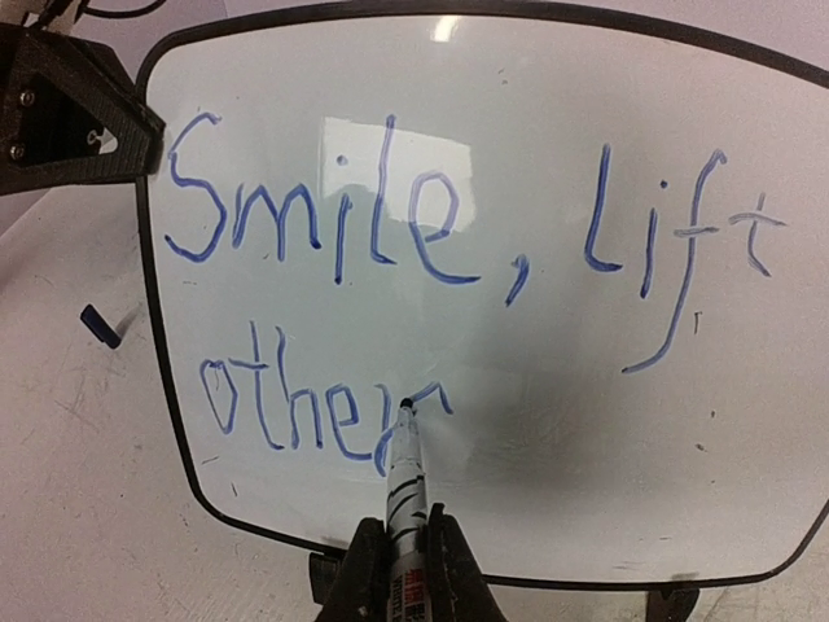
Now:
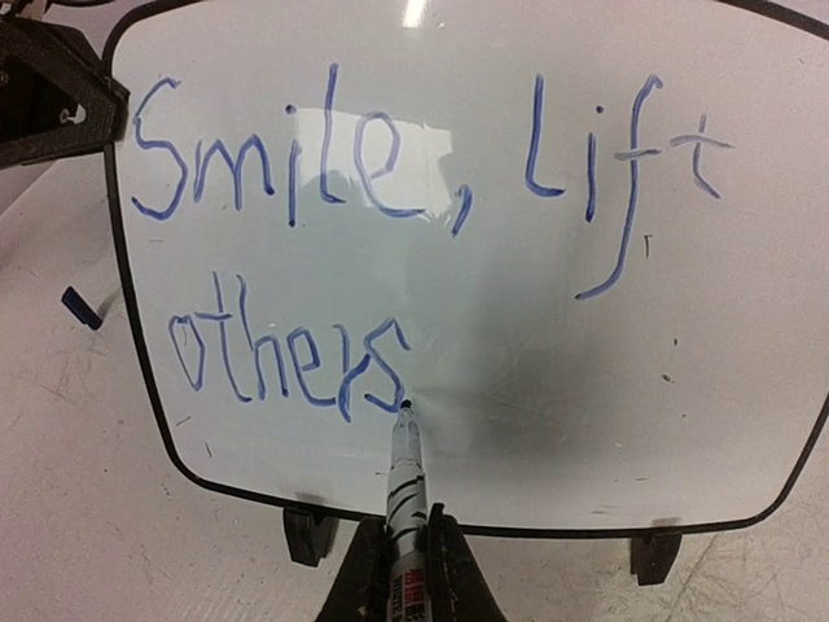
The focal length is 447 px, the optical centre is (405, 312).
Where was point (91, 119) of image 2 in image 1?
[123, 150]
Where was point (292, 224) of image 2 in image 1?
[338, 281]
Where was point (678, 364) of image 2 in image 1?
[712, 434]
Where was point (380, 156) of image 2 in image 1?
[436, 218]
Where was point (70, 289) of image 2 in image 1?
[89, 307]
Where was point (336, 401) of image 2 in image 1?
[372, 456]
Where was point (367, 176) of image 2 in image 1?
[421, 239]
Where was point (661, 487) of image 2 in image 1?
[683, 546]
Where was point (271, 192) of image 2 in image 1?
[317, 246]
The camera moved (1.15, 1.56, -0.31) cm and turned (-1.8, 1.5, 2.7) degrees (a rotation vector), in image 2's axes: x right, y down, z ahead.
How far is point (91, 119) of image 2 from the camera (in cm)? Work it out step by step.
In image 1: (123, 150)
Lens distortion: too large to triangulate
Estimated depth ~ 12.7 cm
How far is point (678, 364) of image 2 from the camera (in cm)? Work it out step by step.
In image 1: (712, 434)
Lens distortion: too large to triangulate
Estimated depth ~ 13.2 cm
